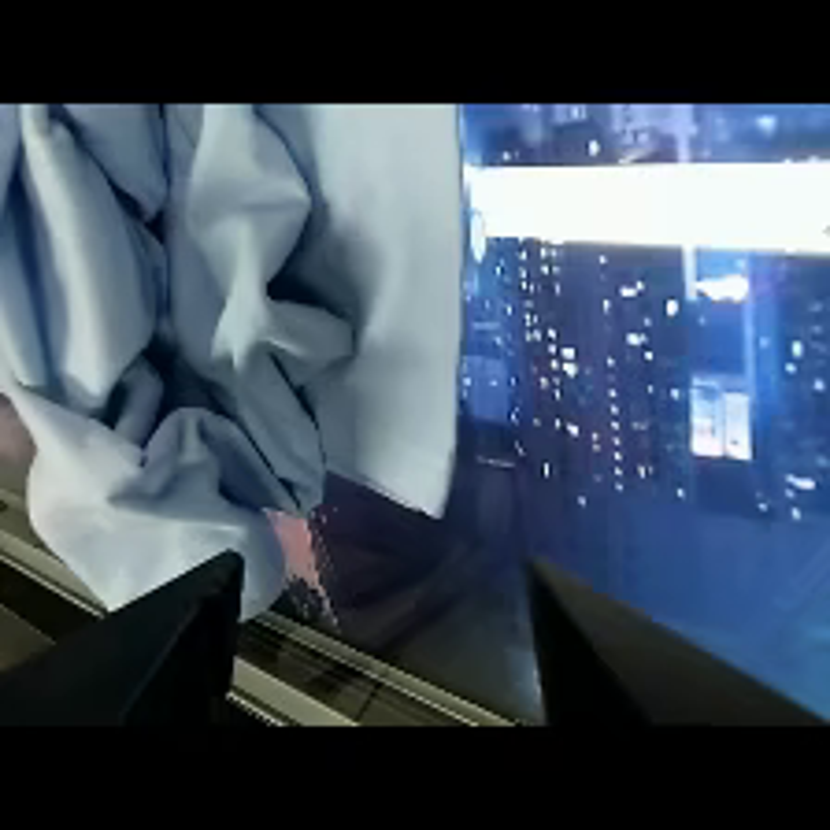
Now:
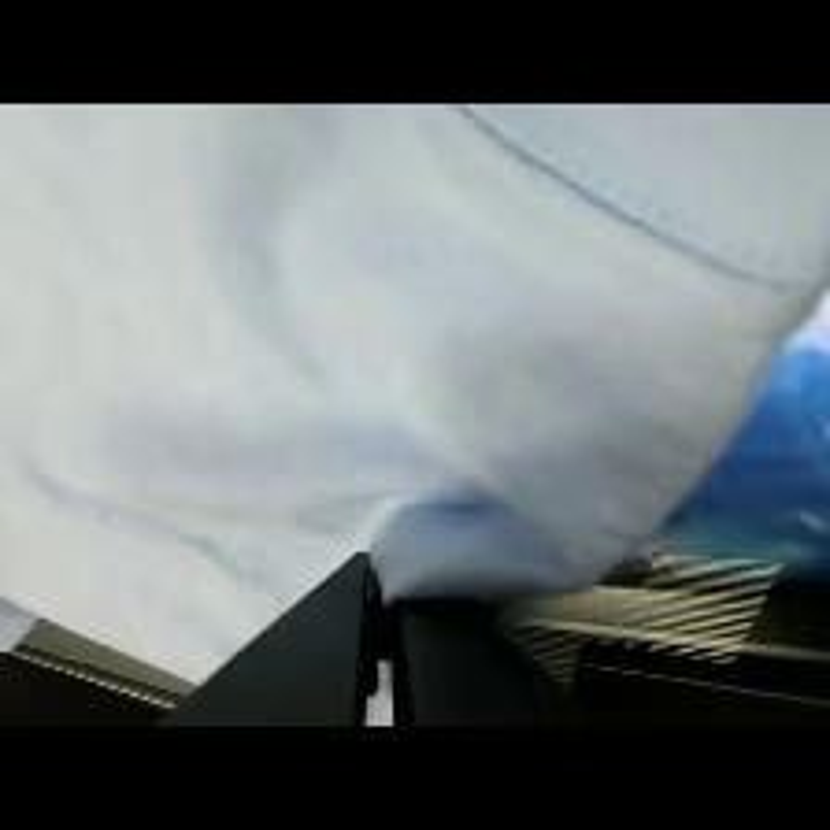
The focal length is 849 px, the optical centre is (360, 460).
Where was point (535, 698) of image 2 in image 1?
on the gripper
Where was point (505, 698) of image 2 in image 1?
on the gripper
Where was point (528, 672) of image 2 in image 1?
on the gripper
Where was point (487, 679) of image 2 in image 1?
on the gripper
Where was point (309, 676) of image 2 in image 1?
on the gripper
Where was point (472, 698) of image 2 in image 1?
on the gripper
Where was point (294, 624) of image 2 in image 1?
on the gripper
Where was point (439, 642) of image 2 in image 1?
on the gripper
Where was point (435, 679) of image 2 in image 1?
on the gripper
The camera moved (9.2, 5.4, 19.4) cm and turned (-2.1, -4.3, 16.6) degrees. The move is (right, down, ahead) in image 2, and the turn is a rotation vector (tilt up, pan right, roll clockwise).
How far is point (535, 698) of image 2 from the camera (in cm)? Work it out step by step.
Match in image 1: it moves with the camera, so can't triangulate
Depth ≈ 10.5 cm
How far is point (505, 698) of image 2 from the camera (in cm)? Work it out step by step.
Match in image 1: it moves with the camera, so can't triangulate
Depth ≈ 10.5 cm
